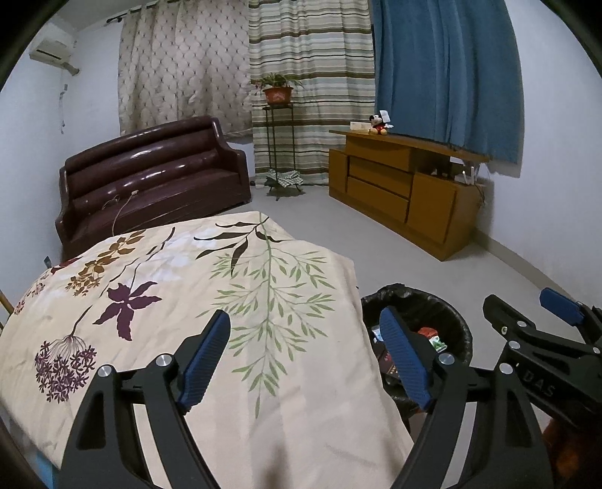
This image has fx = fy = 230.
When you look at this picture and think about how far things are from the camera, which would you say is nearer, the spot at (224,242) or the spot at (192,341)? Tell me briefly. The spot at (192,341), it seems.
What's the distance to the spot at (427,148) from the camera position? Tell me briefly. 108.4 cm or so.
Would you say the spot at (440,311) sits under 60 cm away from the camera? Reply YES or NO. YES
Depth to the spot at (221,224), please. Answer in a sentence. It's about 50.4 cm away.
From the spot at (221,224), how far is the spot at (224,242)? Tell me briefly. About 9.1 cm.
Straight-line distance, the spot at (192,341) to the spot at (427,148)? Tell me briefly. Estimated: 140.3 cm.
